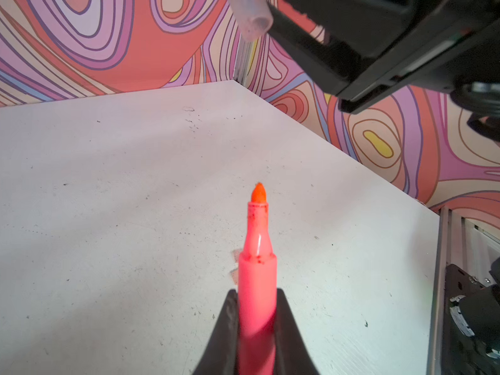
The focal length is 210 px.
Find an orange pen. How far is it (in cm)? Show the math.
Pixel: (260, 305)
Endpoints: (238, 278), (276, 279)
Size in the image = √((276 - 238)² + (279 - 278)²) = 38 px
Physical size ≈ 1.3 cm
Distance = focal length × physical size / size in the image = 210 × 1.3 / 38 = 7.2 cm
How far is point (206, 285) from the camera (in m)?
0.25
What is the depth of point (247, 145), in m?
0.47
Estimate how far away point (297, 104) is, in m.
0.68
